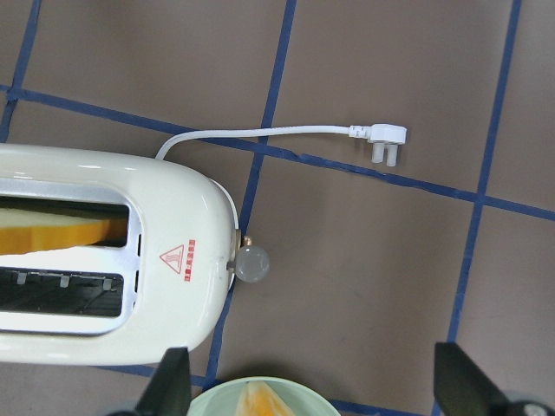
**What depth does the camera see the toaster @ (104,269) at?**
About 23.8 cm

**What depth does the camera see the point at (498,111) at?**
About 42.8 cm

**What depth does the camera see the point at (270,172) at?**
About 40.5 cm

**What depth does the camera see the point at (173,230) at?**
About 23.6 cm

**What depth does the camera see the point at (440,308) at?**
About 41.8 cm

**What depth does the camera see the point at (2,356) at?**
About 23.4 cm

